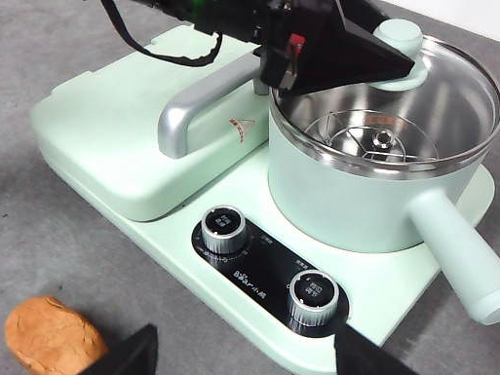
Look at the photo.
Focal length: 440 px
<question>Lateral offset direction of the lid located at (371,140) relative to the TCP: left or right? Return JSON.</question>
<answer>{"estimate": "right"}</answer>
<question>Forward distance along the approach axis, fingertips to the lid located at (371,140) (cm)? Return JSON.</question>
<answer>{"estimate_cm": 25.2}</answer>
